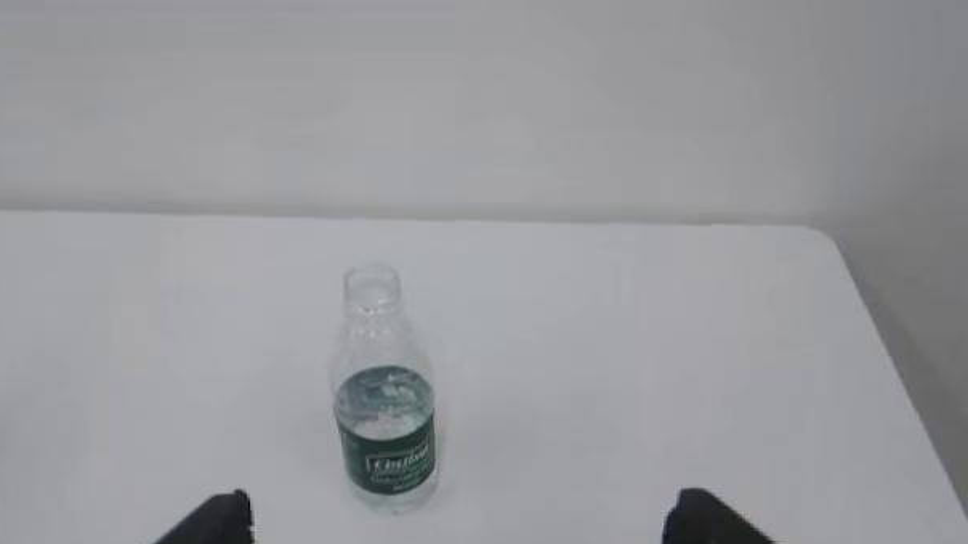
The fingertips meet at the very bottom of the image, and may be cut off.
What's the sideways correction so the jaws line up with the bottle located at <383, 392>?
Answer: 1.2 in left
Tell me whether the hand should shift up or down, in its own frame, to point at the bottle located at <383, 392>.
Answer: Down
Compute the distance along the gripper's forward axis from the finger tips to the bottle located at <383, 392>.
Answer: About 11.0 in
